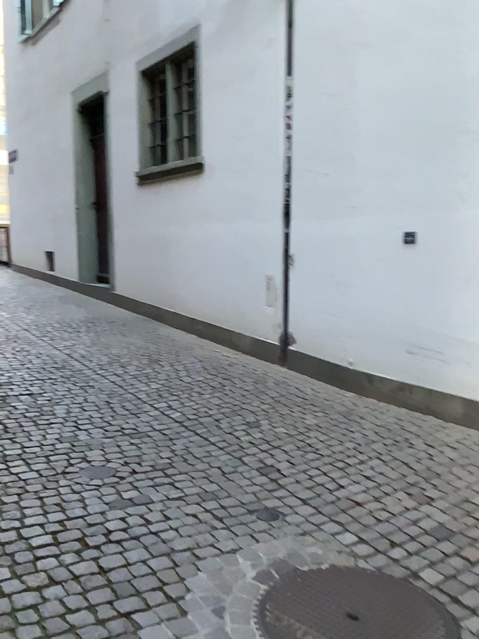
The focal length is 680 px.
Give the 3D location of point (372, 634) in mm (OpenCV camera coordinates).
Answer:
(461, 1095, 2314)

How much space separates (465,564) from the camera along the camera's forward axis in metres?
2.79

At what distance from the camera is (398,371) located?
485 centimetres

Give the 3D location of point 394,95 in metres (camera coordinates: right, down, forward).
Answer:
(1.07, -1.54, 4.70)

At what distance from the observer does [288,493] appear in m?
3.47

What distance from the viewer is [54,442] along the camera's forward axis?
160 inches

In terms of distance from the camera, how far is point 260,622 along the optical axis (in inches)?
93.1

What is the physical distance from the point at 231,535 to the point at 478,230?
8.17 feet

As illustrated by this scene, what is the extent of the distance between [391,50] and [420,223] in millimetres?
1202

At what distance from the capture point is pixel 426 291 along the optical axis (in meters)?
4.60

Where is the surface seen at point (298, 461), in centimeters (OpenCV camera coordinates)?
(34, 82, 389)

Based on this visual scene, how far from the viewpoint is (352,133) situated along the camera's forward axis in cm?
501

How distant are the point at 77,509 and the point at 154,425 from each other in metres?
1.32

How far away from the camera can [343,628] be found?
92.4 inches

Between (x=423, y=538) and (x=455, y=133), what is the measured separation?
103 inches

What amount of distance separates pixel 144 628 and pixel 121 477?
4.40 feet

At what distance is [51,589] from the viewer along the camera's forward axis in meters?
2.49
